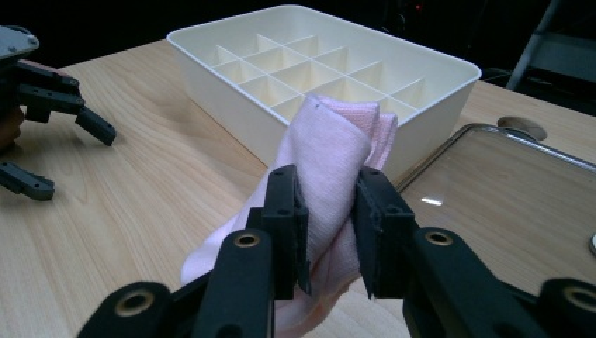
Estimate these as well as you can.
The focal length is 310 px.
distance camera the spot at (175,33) 358 millimeters.
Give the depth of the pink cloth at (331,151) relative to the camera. 91 millimeters.
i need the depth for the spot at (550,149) 305 millimeters.
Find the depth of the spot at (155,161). 308 millimeters.
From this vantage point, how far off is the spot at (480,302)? 48 millimeters.
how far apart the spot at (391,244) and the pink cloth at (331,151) 32 millimeters.
